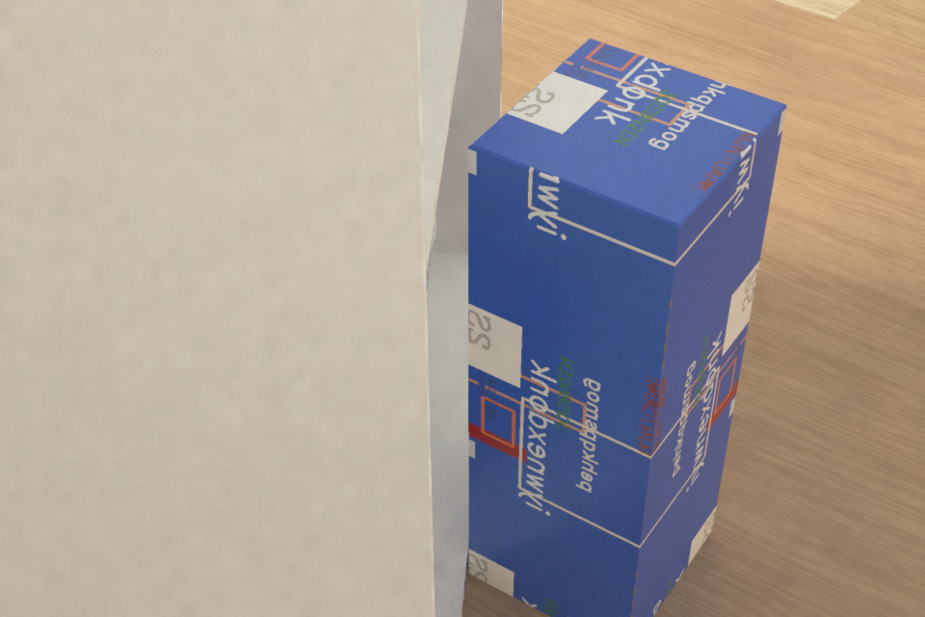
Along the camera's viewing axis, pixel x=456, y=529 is 23.2 inches out.
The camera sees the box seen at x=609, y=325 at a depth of 17.7 inches.
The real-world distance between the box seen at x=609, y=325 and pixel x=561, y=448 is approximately 2.6 inches.
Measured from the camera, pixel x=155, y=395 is 13.7 inches away.
